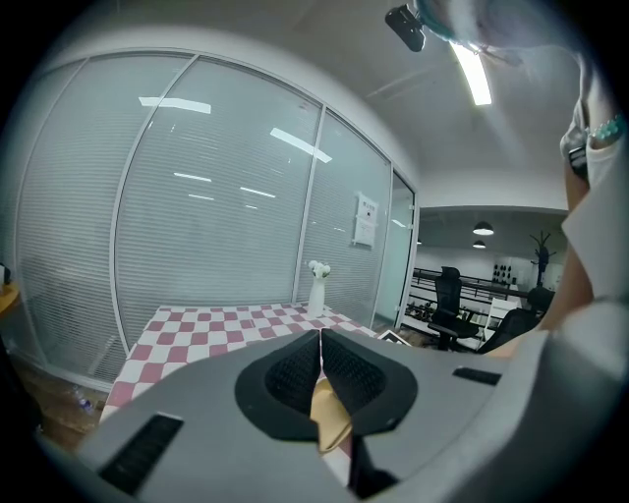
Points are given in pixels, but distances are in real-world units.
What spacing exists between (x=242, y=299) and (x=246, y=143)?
3.060 ft

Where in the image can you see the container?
(333, 418)

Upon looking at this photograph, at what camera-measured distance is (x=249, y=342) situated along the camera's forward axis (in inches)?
19.20

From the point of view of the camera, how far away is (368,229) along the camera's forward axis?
4.654 ft

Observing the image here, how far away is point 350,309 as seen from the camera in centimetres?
139.6

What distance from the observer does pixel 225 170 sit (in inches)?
26.98

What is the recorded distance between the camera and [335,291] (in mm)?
1247

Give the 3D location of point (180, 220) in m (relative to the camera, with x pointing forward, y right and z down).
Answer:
(0.587, -0.685, -0.160)

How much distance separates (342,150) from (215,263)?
4.270ft

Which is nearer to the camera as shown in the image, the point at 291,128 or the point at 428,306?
the point at 291,128

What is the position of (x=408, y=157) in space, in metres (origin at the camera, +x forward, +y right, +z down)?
(1.899, 1.470, -1.508)

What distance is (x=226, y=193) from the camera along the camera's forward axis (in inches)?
27.88

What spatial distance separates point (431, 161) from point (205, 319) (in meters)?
3.63

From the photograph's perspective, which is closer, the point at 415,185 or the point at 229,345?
the point at 229,345

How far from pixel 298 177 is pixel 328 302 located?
100.0 centimetres

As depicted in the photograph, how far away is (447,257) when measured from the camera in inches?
174.62

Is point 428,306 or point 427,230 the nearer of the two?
point 428,306

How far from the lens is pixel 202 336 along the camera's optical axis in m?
0.44
